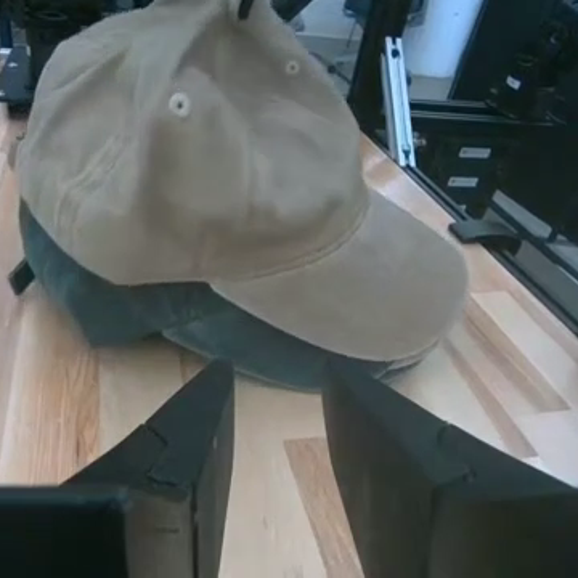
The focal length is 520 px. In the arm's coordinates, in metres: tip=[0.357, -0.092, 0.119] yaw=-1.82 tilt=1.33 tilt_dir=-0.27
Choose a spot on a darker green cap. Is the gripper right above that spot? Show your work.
Darker green cap: at (183, 321)
Going straight down, the gripper lands: below the image
Offset right in the image ~ -0.032 m
Offset up in the image ~ 0.136 m
Image right, in the arm's axes = (cos(yaw), sin(yaw)) = (cos(-1.82), sin(-1.82)) = (-0.247, -0.969)
Image up, in the arm's axes = (-sin(yaw), cos(yaw)) = (0.969, -0.247)
Move = offset right * image right + offset up * image up = -0.032 * (-0.247, -0.969) + 0.136 * (0.969, -0.247) = (0.140, -0.003) m
Goal = tip + move = (0.357, -0.092) + (0.140, -0.003) = (0.497, -0.095) m
Length of the move = sqrt(0.140**2 + (-0.003)**2) = 0.140 m
Lined up (within 0.02 m)? 0.140 >= 0.02, so no
